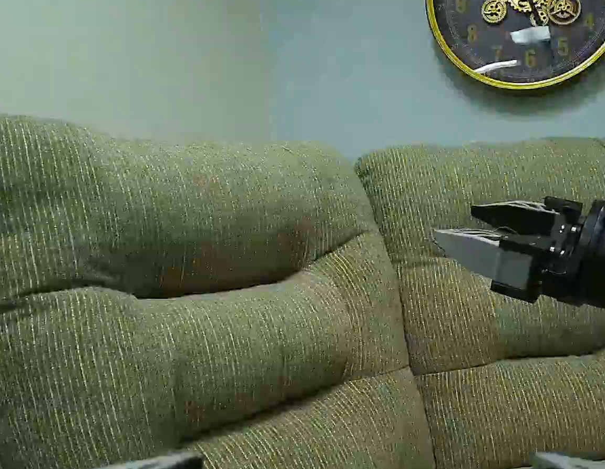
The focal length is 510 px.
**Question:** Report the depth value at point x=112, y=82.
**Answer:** Depth: 128.4 centimetres.

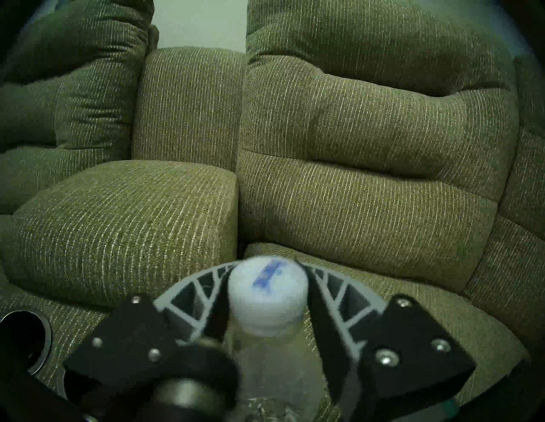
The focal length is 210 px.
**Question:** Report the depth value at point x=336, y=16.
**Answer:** Depth: 36.8 centimetres.

